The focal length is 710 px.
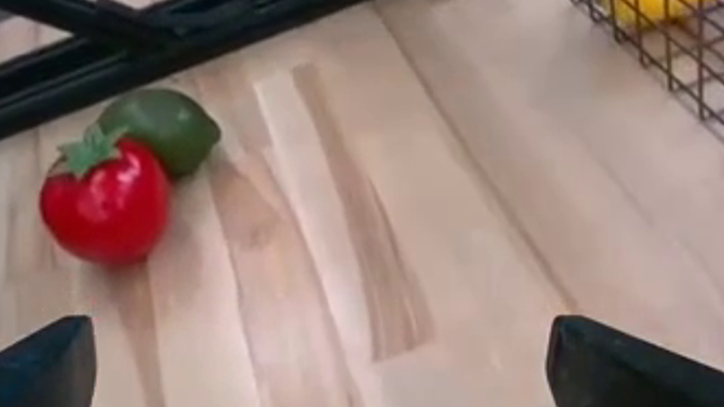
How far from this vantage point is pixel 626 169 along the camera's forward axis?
1.206 feet

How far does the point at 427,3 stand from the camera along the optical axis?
0.503 metres

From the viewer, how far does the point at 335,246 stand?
36.9 centimetres

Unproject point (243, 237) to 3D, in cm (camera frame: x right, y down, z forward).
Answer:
(-6.5, 1.9, 38.4)

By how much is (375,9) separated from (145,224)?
0.241 metres

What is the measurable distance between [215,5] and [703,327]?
0.398 m

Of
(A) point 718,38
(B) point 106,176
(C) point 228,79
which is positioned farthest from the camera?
(C) point 228,79

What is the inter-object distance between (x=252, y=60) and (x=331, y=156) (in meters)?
0.127

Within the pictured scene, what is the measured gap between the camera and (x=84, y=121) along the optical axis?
491mm

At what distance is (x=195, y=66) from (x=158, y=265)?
185 millimetres

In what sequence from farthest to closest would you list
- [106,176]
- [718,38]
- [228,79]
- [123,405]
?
[228,79]
[718,38]
[106,176]
[123,405]

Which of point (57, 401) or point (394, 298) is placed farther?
point (394, 298)

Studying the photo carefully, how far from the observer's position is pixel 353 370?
1.036 ft

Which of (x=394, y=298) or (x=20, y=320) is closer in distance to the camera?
(x=394, y=298)

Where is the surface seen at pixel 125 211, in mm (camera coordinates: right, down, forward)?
(-121, 4, 352)

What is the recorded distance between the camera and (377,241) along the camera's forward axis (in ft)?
1.198

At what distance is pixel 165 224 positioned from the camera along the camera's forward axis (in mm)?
379

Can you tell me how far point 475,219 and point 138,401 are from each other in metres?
0.187

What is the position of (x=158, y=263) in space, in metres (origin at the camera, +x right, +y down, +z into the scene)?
(-0.113, 0.033, 0.383)

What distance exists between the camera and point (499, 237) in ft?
1.158

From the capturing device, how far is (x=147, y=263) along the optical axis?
38.5cm

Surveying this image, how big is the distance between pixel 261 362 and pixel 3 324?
159 millimetres

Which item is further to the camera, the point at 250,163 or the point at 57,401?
the point at 250,163
